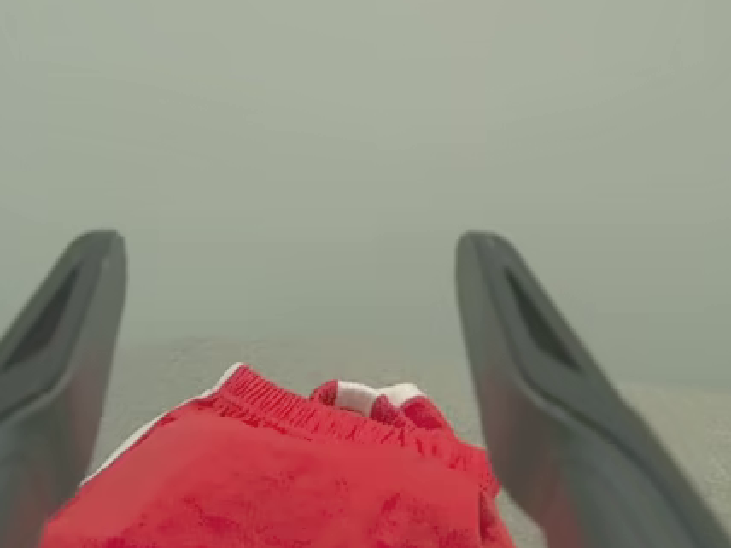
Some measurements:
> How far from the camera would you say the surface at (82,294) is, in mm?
Estimated at 90 mm.
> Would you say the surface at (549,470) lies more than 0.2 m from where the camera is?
No.
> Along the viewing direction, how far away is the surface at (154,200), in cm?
It's 82.3 cm away.
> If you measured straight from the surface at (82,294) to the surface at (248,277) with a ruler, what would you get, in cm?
Approximately 76.4 cm.
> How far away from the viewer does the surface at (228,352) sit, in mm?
Estimated at 534 mm.
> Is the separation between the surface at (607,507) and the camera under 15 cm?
Yes.
